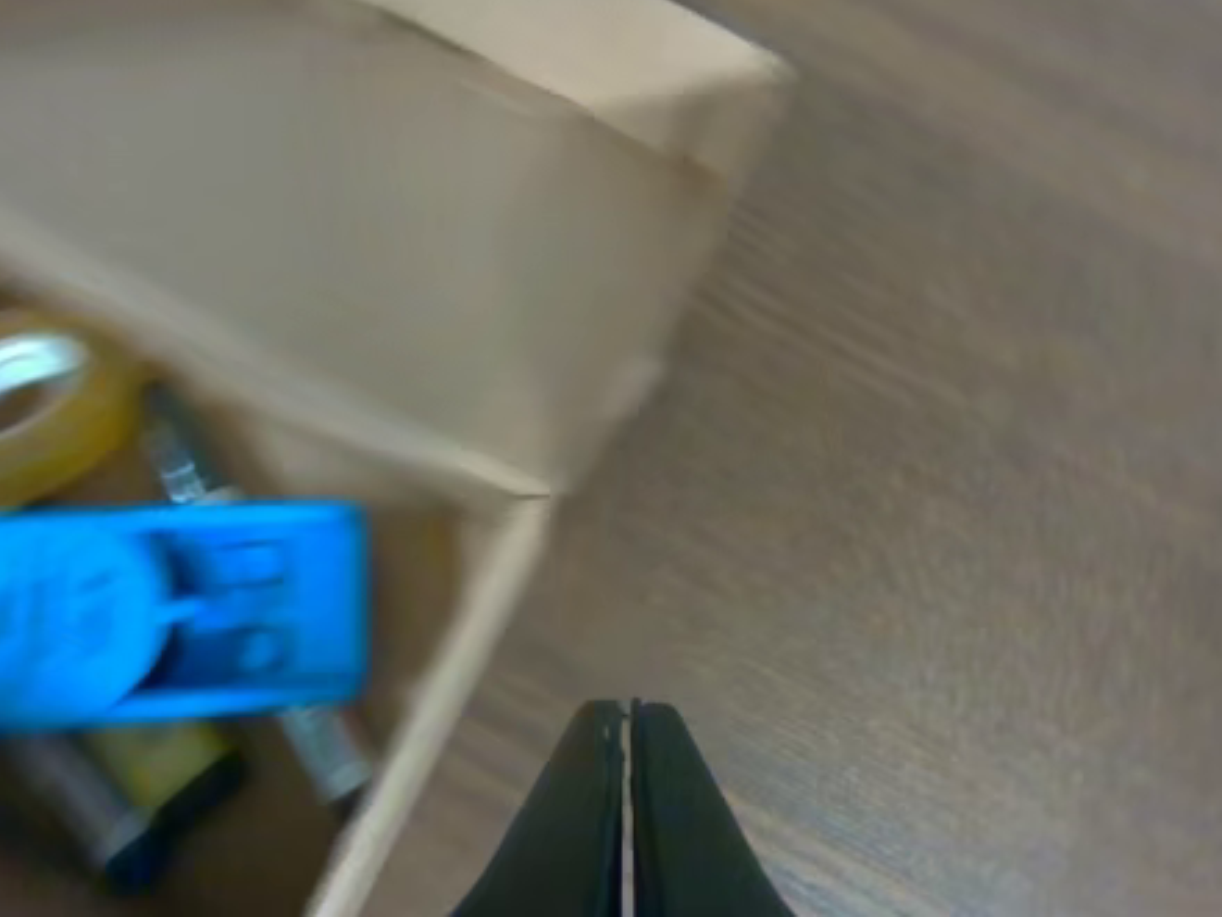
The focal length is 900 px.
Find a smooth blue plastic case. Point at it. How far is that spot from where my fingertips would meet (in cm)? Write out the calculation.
Where the fingertips would meet: at (628, 744), depth ≈ 9.5 cm
Smooth blue plastic case: at (56, 621), depth ≈ 22.1 cm
Ahead = object depth - fingertip depth = 22.1 - 9.5 = 12.6 cm
Right of the fingertips ≈ -14.2 cm
Down from the fingertips ≈ 1.6 cm
Total distance = √(ahead² + right² + down²) = √(12.6² + (-14.2)² + 1.6²) = 19.1 cm
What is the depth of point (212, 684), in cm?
22.7
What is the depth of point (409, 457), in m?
0.180
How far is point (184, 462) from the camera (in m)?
0.259
